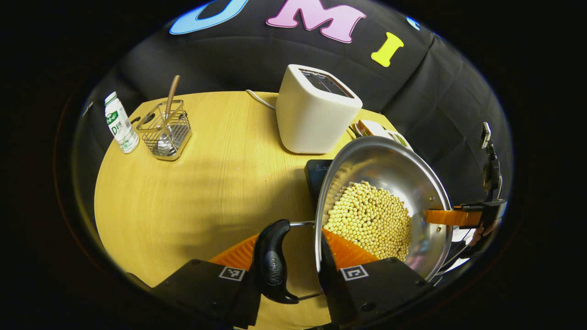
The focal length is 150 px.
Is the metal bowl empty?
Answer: No, it holds many small, round, pale yellow pieces.
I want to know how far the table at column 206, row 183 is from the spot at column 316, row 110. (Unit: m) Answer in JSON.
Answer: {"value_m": 0.24}
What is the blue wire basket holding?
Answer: The basket is metallic, not blue; it holds utensils.
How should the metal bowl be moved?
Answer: Keep it level and move it slowly so the contents don't spill.
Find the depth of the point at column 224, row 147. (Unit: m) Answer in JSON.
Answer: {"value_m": 0.29}
